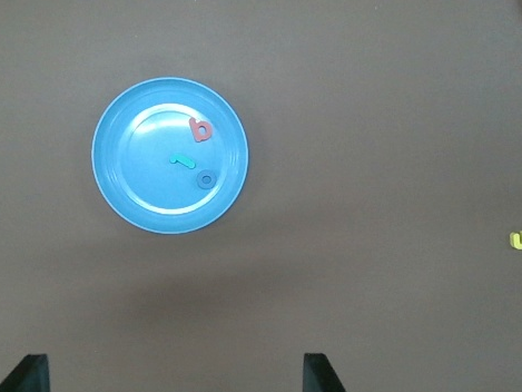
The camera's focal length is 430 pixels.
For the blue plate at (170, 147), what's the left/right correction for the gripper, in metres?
I'd say 0.035m to the left.
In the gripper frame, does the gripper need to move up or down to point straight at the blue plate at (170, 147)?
You'd move up.
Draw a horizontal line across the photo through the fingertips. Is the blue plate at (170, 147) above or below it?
The blue plate at (170, 147) appears above the fingertips in the photo.
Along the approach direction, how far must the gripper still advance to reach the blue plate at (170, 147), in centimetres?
40.8cm ahead.
